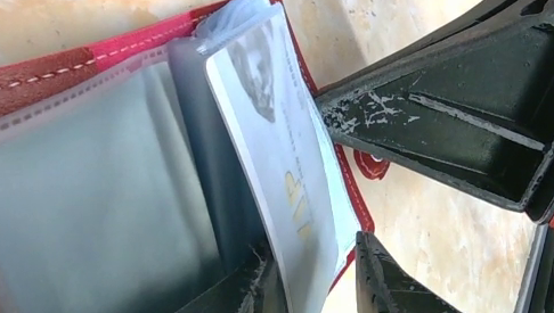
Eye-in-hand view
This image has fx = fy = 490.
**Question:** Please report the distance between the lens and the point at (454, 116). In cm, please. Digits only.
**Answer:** 16.0

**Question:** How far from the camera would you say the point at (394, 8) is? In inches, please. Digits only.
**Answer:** 10.5

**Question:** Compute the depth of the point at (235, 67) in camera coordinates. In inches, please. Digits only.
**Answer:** 4.7

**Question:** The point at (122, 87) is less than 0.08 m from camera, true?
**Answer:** no

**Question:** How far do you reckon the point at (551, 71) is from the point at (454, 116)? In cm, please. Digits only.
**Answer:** 3.5

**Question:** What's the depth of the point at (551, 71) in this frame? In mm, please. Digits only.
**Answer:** 156

